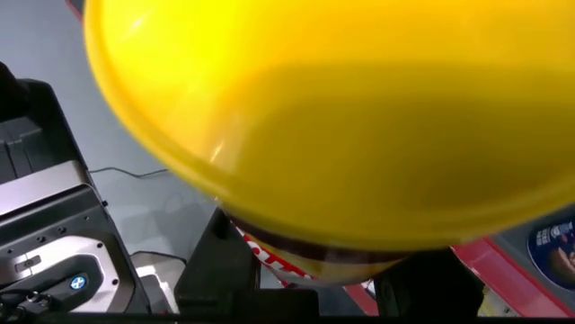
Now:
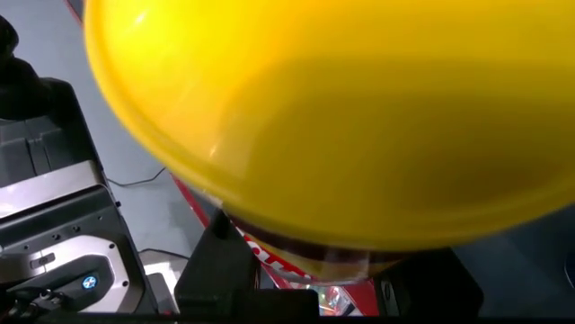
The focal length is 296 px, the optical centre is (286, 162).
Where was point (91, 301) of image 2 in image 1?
[80, 302]
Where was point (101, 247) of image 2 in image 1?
[89, 246]
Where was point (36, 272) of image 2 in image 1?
[21, 275]
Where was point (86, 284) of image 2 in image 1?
[75, 285]
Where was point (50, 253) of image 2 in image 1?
[36, 255]
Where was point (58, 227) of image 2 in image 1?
[43, 229]
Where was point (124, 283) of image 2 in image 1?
[114, 282]
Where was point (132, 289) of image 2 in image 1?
[122, 288]
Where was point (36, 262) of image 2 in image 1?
[21, 265]
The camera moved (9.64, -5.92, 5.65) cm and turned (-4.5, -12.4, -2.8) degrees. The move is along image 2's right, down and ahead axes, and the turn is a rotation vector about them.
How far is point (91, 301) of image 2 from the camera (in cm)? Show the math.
In image 1: (80, 302)
Lens distortion: small
Without the rotation = (80, 302) rotated by (4.5, 12.4, 2.8) degrees = (163, 253)
Shift in x = 163 − 91 = 72 px
Pixels from centre = 163 − 286 = -123 px
Depth = (focal length × move right − pixels from centre × move ahead) / shift = (296 × 9.64 − (-123) × 5.65) / 72 = (2853.44 − (-694.95)) / 72 = 3548.39 / 72 = 49.3 cm
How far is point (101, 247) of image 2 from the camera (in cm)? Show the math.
In image 1: (89, 246)
Lens distortion: small
Without the rotation = (89, 246) rotated by (4.5, 12.4, 2.8) degrees = (171, 207)
Shift in x = 171 − 101 = 70 px
Pixels from centre = 171 − 286 = -115 px
Depth = (focal length × move right − pixels from centre × move ahead) / shift = (296 × 9.64 − (-115) × 5.65) / 70 = (2853.44 − (-649.75)) / 70 = 3503.19 / 70 = 50.0 cm
